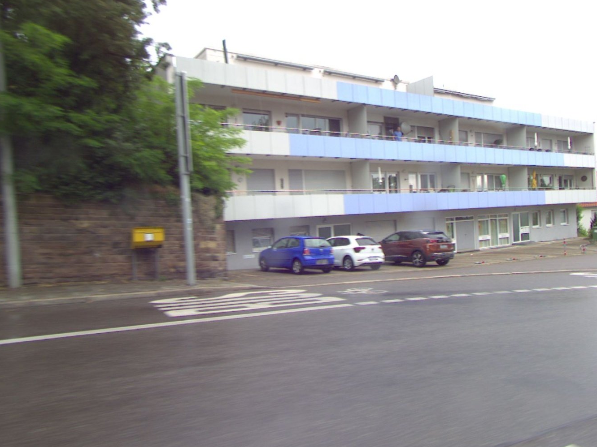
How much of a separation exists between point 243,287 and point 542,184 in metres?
32.5

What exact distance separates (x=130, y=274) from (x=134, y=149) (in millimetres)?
3420

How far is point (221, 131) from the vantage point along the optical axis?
16.3 metres

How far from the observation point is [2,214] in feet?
34.5

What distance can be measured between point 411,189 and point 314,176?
990 cm

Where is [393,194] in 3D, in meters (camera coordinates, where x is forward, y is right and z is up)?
(24.44, 5.21, 1.54)

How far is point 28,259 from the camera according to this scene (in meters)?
11.2

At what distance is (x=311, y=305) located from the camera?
8.77 meters

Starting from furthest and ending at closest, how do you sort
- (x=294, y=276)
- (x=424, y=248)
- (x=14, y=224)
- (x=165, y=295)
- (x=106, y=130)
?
(x=424, y=248) > (x=294, y=276) > (x=106, y=130) > (x=14, y=224) > (x=165, y=295)

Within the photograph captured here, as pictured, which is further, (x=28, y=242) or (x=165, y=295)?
(x=28, y=242)

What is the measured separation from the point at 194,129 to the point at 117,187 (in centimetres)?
410

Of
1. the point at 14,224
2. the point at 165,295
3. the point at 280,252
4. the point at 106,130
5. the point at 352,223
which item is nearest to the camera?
the point at 165,295

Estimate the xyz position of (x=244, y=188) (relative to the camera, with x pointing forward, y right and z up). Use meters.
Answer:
(20.90, -2.59, 1.60)

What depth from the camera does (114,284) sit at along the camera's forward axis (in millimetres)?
10537

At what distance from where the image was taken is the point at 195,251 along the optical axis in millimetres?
13690

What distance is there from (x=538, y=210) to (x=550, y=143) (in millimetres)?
5836

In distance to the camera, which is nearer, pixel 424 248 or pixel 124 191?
pixel 124 191

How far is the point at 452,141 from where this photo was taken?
92.2ft

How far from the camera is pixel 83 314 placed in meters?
11.8

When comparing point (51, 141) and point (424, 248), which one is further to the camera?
point (424, 248)

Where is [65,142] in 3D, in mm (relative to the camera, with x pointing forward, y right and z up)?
(11865, -6316, 2122)

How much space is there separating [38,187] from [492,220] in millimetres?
29901

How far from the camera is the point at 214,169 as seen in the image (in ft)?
50.9
